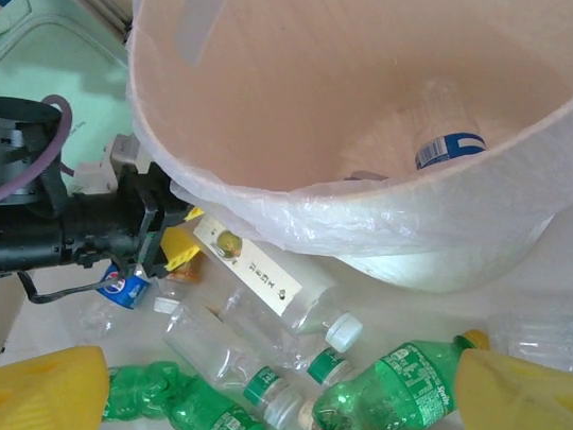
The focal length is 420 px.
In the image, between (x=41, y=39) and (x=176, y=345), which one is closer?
(x=176, y=345)

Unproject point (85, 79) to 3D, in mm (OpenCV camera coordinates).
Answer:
(-271, -183, 554)

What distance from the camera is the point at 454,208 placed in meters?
0.143

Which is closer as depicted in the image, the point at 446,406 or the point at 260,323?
the point at 446,406

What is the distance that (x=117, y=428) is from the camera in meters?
0.506

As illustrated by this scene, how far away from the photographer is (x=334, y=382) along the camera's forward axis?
0.369m

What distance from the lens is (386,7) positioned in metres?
0.360

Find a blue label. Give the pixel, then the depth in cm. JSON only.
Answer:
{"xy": [446, 145], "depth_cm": 38.6}

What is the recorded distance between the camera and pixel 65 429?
76mm

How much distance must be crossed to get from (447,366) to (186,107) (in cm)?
27.3

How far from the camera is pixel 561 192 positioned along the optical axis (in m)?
0.152

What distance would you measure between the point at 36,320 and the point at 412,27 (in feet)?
2.162

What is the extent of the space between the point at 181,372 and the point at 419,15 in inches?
17.39

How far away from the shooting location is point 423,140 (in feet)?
1.347

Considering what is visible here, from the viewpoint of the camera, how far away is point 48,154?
27.4 cm

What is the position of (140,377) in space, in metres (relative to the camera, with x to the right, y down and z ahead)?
(-0.162, 0.181, 0.456)

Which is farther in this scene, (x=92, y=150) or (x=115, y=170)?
(x=92, y=150)

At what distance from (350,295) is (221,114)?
238mm
